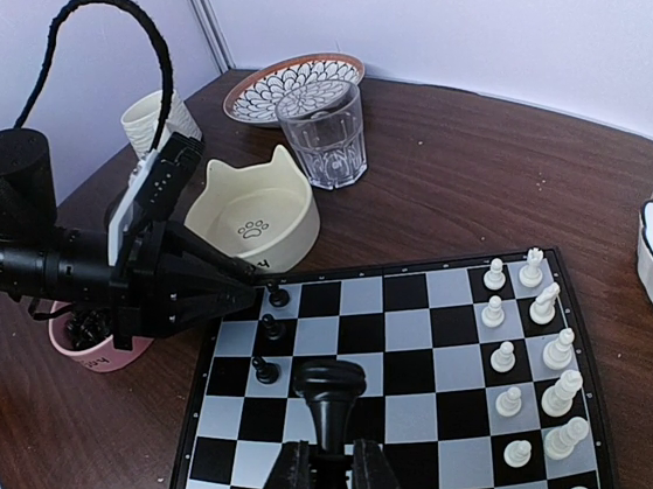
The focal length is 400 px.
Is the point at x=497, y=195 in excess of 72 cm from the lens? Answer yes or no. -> No.
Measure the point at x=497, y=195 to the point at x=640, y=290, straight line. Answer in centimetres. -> Around 15.9 cm.
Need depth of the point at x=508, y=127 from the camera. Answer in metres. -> Around 0.415 m.
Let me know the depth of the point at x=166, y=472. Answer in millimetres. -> Around 242 mm.
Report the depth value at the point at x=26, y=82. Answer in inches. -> Around 19.3 in.
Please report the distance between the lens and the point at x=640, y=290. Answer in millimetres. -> Around 245 mm.
